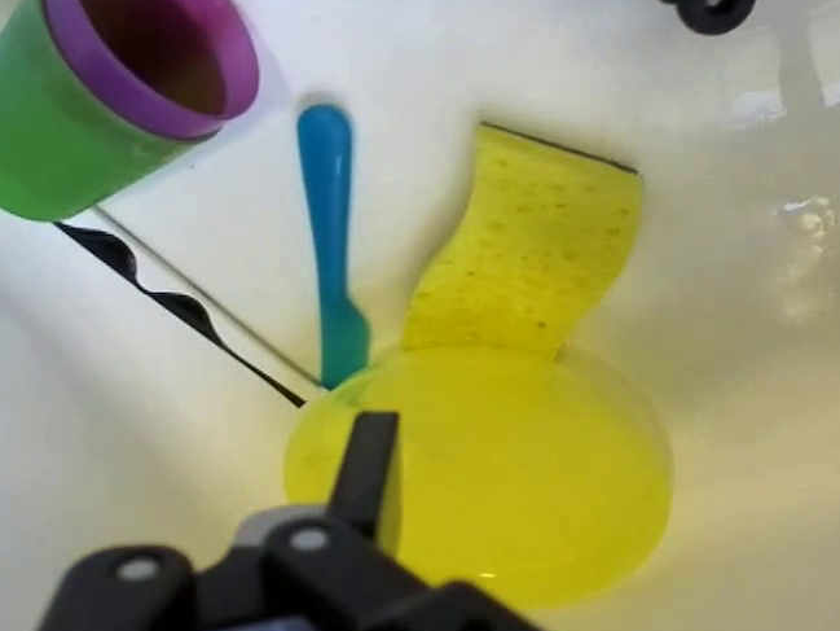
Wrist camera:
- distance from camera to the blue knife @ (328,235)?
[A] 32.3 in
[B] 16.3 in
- B
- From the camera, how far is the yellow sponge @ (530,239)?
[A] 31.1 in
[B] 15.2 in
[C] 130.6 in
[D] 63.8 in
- B
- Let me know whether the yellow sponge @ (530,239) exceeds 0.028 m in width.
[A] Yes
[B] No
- A
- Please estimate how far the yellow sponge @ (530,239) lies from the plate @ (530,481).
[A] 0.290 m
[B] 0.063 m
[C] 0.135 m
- C
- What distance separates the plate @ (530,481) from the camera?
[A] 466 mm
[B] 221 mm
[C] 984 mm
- A
